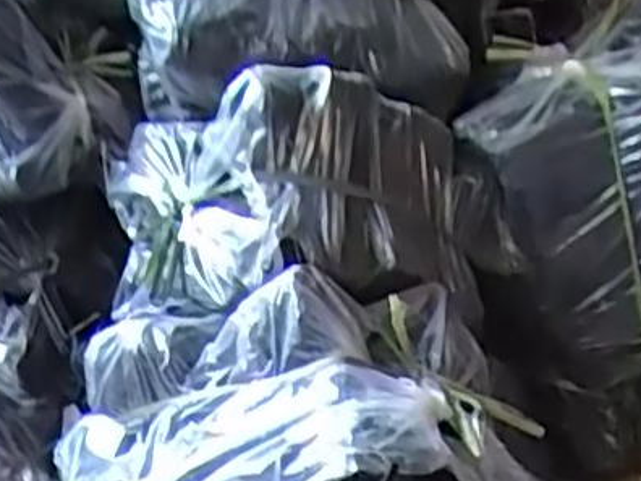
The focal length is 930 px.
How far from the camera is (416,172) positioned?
1087 millimetres

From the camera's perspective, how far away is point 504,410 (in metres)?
0.90

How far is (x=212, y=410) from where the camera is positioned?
2.903 ft

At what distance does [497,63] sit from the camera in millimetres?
1311

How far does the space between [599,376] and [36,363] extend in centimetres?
73.2

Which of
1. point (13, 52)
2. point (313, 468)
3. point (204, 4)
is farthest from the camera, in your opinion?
point (13, 52)

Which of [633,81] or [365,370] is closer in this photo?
[365,370]

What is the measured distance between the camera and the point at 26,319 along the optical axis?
3.656 feet

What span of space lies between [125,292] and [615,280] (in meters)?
0.59

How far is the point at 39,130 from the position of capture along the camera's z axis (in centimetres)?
114.1

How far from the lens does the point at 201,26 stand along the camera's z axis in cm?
107.5

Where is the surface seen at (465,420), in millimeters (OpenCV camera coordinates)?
(132, 164, 859)

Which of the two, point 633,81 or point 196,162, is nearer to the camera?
point 196,162

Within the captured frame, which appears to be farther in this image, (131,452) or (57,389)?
(57,389)

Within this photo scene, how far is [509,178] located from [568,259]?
0.14 meters

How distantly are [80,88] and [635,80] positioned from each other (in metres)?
0.71

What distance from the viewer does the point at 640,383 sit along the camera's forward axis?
1.34 meters

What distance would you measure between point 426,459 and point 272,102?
0.40 meters

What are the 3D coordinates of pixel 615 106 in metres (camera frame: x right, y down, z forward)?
(0.352, -0.160, 1.147)

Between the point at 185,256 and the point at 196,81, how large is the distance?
208 mm

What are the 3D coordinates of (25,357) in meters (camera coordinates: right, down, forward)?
(-0.364, 0.144, 1.127)

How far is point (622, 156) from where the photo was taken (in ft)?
3.68

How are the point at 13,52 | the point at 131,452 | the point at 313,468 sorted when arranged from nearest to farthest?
the point at 313,468 → the point at 131,452 → the point at 13,52
